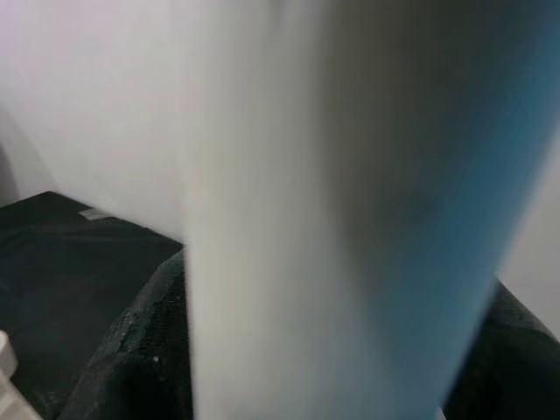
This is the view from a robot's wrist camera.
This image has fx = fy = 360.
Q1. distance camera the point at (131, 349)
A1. Depth: 6.1cm.

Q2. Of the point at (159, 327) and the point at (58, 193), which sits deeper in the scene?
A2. I think the point at (58, 193).

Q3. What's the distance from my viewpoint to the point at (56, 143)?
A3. The depth is 77.3cm.

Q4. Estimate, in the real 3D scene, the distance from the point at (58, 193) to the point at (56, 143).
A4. I'd say 11.0cm.

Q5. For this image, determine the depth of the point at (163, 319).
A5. That's 6.7cm.

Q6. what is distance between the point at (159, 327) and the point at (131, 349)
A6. Just about 0.6cm.

